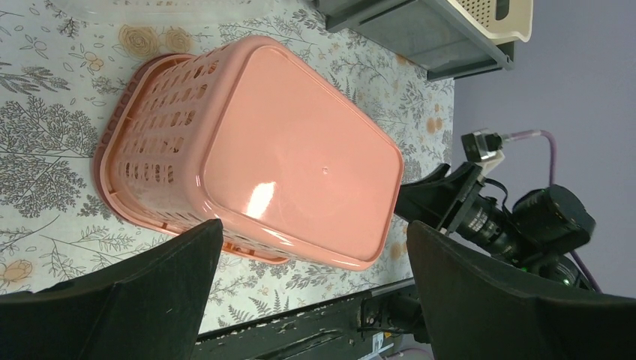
Is the closest approach of the TCP's axis to the basket at [239, 144] within 1.5 in?
[a] Yes
[b] No
=> b
Range to the basket at [239, 144]?
[a] 8.9 in
[b] 18.0 in
[c] 25.5 in
[d] 12.6 in
=> a
Which side would I find the floral cloth at [71, 59] on relative to my fingers, left or right?
[a] right
[b] left
=> b
remaining gripper advance to the floral cloth at [71, 59]?
[a] 8.0 in
[b] 14.6 in
=> a
